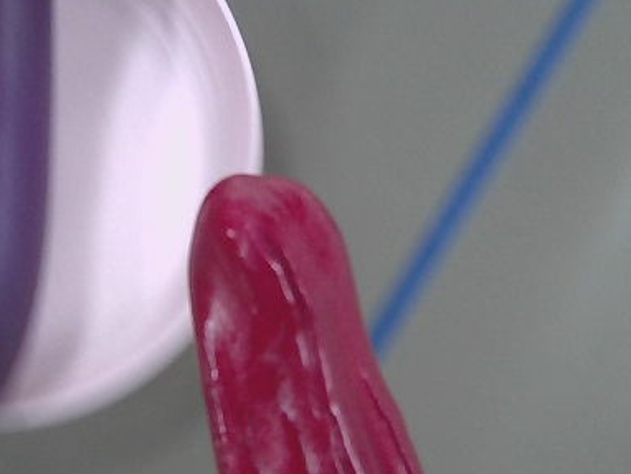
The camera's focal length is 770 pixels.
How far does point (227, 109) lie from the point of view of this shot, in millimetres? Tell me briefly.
Maybe 304 millimeters.
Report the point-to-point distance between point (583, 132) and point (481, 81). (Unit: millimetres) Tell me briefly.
roughly 47 millimeters
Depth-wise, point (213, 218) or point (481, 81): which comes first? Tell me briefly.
Point (213, 218), by the look of it.
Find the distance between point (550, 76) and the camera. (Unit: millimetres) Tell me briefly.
It's about 319 millimeters away.
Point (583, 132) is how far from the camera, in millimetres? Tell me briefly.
The depth is 319 millimeters.
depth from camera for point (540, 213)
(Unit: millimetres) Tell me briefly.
It's about 317 millimeters away.
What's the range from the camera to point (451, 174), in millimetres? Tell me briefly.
316 millimeters, roughly.
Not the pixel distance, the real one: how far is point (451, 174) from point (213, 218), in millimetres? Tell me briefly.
It comes to 186 millimeters.
